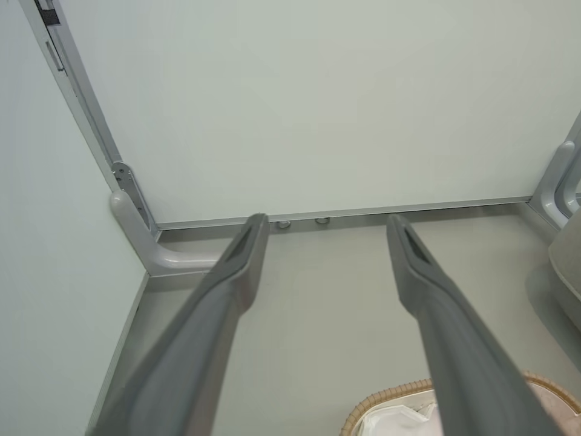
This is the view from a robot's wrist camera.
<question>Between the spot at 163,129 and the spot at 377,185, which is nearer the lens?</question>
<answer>The spot at 163,129.</answer>
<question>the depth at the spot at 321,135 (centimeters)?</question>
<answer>56 cm.</answer>
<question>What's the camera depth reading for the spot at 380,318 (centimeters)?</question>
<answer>56 cm.</answer>
